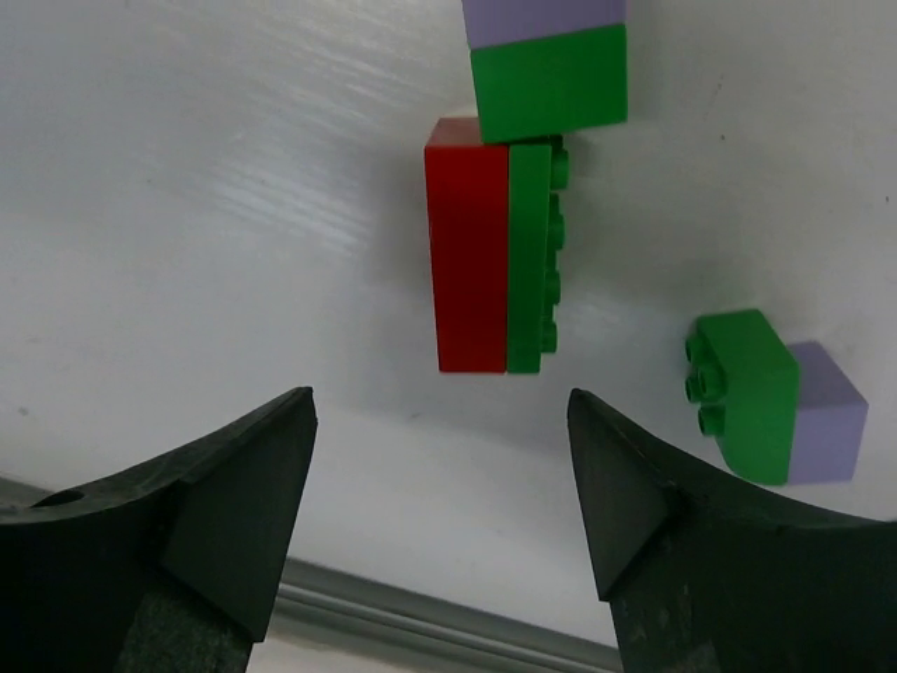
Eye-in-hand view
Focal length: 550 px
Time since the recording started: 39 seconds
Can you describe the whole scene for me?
A few toy building bricks in red, green and purple sit joined in stacks on a pale, slightly shiny surface. The two dark fingers of a gripper reach in from the bottom corners. A grey strip or edge runs across the lower part of the view.
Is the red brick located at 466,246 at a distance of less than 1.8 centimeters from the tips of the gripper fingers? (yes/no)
No.
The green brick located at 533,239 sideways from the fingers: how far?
2.3 centimeters to the right.
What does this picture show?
It shows stacks of coloured toy bricks on a light surface, seen from above between two dark gripper fingers.
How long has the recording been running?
39 seconds
